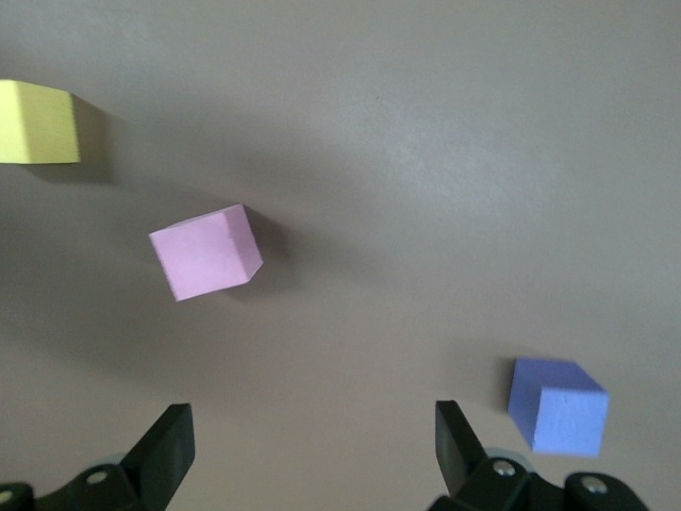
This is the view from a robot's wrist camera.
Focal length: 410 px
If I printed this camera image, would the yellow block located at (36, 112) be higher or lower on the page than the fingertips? higher
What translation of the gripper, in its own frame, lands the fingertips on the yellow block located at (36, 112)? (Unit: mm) left by 227, up by 154, forward by 176
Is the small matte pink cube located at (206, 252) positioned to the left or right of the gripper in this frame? left
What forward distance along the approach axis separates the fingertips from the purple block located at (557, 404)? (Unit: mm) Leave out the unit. 173
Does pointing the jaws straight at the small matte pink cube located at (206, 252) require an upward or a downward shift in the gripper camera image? up
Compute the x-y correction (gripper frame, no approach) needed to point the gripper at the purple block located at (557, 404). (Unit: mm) right by 194, down by 86
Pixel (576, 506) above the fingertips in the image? no
